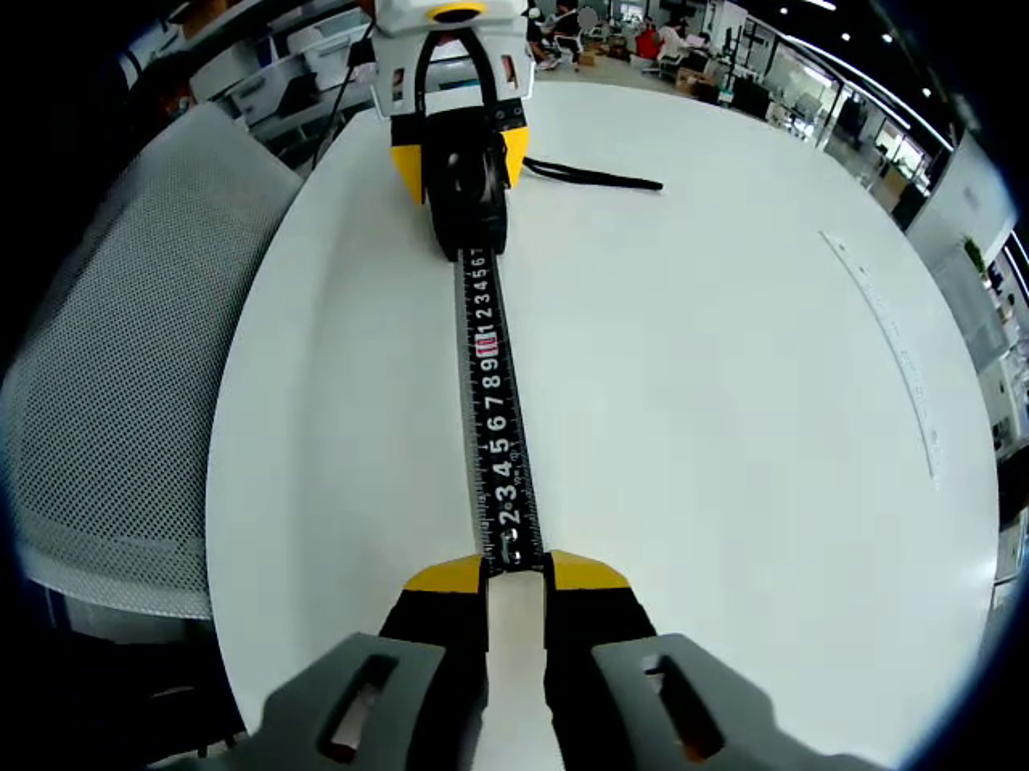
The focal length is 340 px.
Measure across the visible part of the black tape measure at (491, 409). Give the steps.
True size ≈ 2.3 cm
Endpoints: (466, 414), (518, 405)
Apparent size = sqrt((518 - 466)^2 + (414 - 405)^2) = 53 px
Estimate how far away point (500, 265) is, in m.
0.195
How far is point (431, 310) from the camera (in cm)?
18.2
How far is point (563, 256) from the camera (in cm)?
19.8
